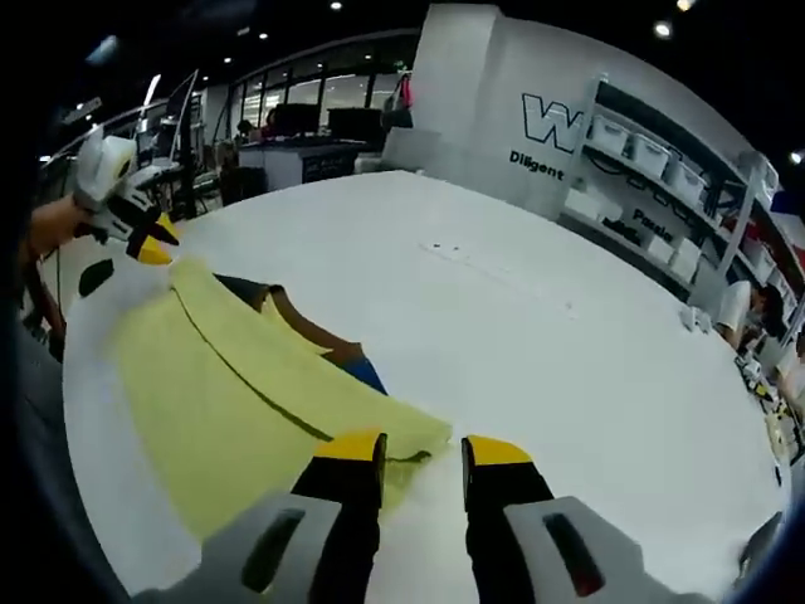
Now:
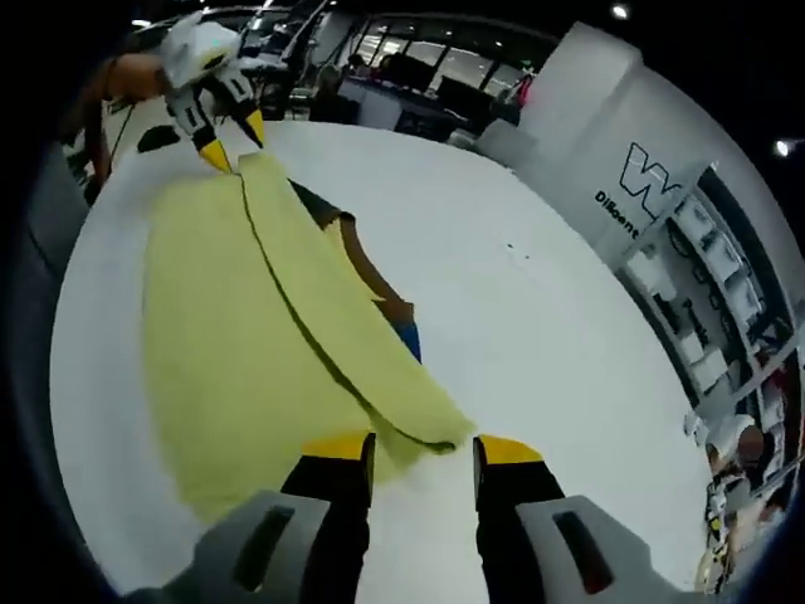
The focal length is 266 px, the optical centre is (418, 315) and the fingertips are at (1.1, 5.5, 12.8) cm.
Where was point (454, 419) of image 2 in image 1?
[429, 430]
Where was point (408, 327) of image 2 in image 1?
[361, 365]
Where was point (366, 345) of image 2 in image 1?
[328, 395]
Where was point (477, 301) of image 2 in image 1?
[420, 312]
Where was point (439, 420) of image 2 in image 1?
[413, 436]
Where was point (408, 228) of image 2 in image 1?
[335, 275]
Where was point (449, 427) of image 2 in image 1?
[424, 438]
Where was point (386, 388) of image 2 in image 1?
[358, 424]
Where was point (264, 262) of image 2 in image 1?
[219, 359]
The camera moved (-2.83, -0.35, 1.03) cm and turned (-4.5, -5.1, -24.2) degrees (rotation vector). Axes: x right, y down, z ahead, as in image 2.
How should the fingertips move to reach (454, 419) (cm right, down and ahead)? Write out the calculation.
Same point in image 1: (429, 430)
Lens distortion: too large to triangulate
Depth ≈ 17.0 cm
Right of the camera ≈ 2.5 cm
Down from the camera ≈ 7.1 cm
Offset = (right, down, depth) - fingertips = (2.5, 7.1, 17.0) - (1.1, 5.5, 12.8) = (1.4, 1.6, 4.2) cm
Is that point where the fingertips would close? no
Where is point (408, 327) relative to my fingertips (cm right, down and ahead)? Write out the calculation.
Same point in image 1: (361, 365)
Lens distortion: small
Corrected for the turn = (361, 365) rotated by (4.5, 5.1, 24.2) degrees = (374, 321)
Disparity in x = 374 - 408 = -34 px
Pixels from centre = 374 - 418 = -44 px
Depth = (focal length * move right - pixels from centre * move ahead) / disparity = (266 * (-2.83) - (-44) * 1.03) / (-34) = (-752.78 - (-45.32)) / (-34) = -707.46 / (-34) = 20.8 cm
Right of the camera = (x - centre x) * depth / focal length = (408 - 418) * 20.8 / 266 = -0.8 cm
Down from the camera = (y - centre y) * depth / focal length = (327 - 315) * 20.8 / 266 = 0.9 cm
Offset = (right, down, depth) - fingertips = (-0.8, 0.9, 20.8) - (1.1, 5.5, 12.8) = (-1.9, -4.6, 8.0) cm
Is that point where the fingertips would close? no
